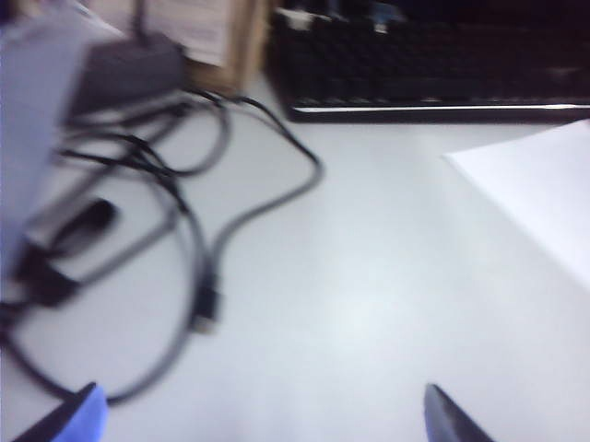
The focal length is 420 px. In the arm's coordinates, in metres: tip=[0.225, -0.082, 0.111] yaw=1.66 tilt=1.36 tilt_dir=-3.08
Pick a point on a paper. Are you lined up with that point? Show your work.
Paper: at (536, 175)
Where the gripper would land if lowered vertically: below the image
Error right in the image ≈ 0.225 m
Error up in the image ≈ 0.259 m
Image right, in the arm's axes = (cos(yaw), sin(yaw)) = (cos(1.66), sin(1.66)) = (-0.089, 0.996)
Image up, in the arm's axes = (-sin(yaw), cos(yaw)) = (-0.996, -0.089)
Move = error right · image right + error up · image up = 0.225 · (-0.089, 0.996) + 0.259 · (-0.996, -0.089) = (-0.278, 0.201) m
New position = tip + move = (0.225, -0.082) + (-0.278, 0.201) = (-0.053, 0.119) m
Distance to move = √((-0.278)² + 0.201²) = 0.343 m
Lined up (within 0.02 m)? 0.343 ≥ 0.02, so no
